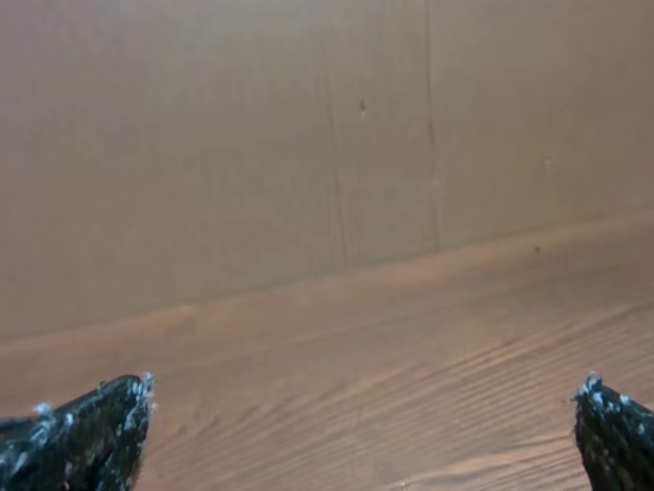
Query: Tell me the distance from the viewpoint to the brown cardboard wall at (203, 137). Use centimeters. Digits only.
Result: 57.2
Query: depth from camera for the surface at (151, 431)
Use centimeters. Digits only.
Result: 40.1
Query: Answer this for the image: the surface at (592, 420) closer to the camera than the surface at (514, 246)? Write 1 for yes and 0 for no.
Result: 1
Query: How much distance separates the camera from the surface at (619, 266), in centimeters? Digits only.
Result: 54.7
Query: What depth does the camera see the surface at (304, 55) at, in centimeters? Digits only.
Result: 56.2
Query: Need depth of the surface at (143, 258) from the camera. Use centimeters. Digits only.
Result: 60.4
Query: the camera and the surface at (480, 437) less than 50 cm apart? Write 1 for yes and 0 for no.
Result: 1
